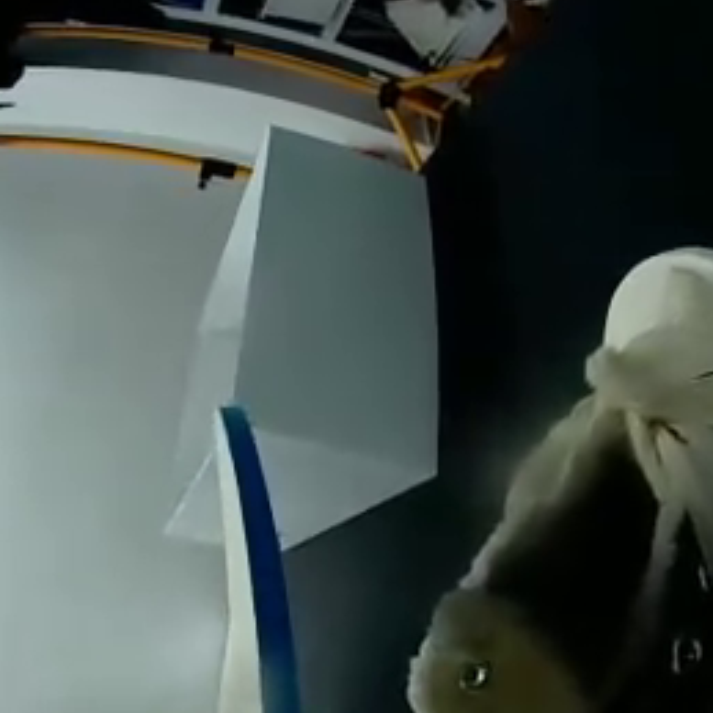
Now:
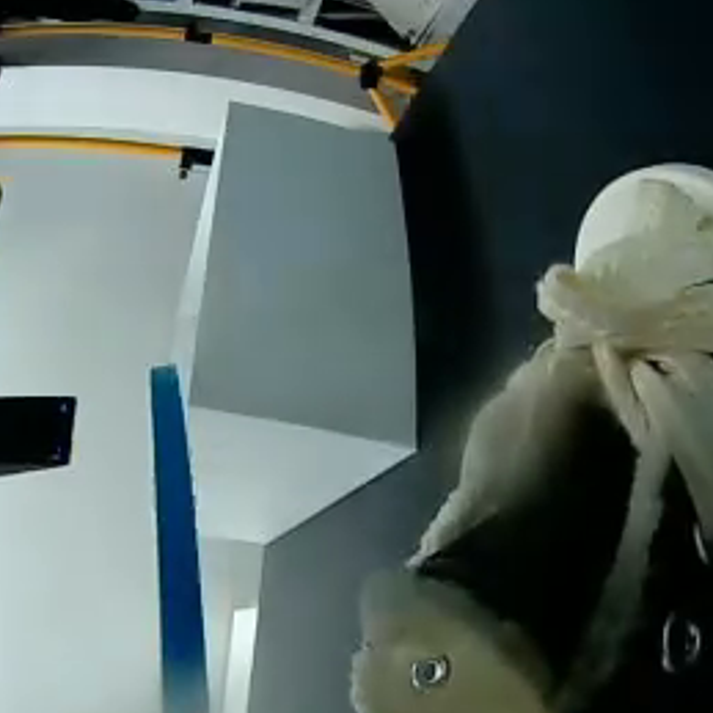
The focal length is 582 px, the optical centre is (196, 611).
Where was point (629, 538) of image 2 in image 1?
[651, 571]
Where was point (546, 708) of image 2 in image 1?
[588, 700]
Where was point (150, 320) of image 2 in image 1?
[167, 330]
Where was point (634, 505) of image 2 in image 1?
[656, 545]
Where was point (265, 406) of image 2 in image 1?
[301, 427]
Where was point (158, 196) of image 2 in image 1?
[177, 207]
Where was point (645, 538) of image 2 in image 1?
[663, 571]
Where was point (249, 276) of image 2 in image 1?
[289, 302]
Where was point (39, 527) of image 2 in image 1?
[45, 530]
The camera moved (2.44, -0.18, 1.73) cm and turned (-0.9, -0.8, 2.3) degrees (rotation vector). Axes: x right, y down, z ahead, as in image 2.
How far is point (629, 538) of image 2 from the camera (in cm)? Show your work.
In image 1: (651, 571)
Lens distortion: too large to triangulate
Depth ≈ 6.8 cm
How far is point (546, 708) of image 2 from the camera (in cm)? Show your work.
In image 1: (588, 700)
Lens distortion: too large to triangulate
Depth ≈ 6.8 cm
